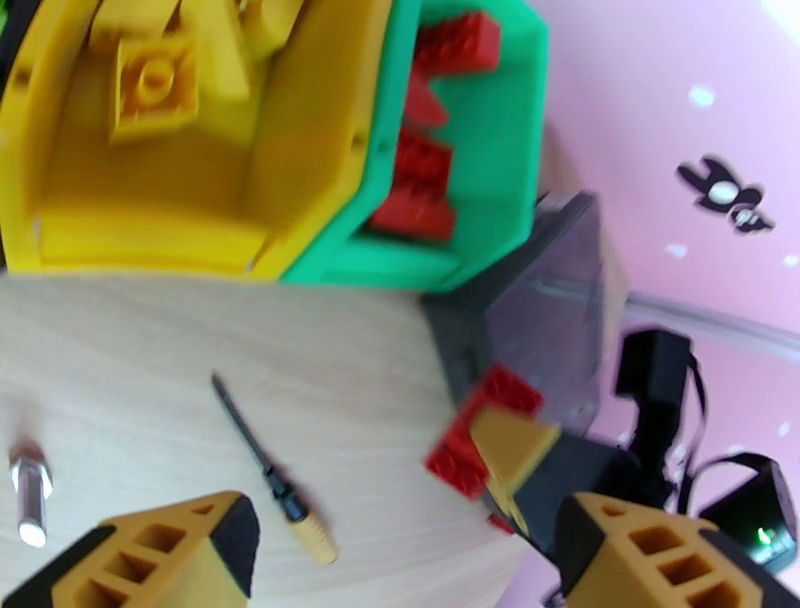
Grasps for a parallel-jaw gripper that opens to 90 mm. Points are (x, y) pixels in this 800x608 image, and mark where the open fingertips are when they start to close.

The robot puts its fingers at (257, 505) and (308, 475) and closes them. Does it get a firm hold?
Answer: Yes

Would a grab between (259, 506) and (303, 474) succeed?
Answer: Yes

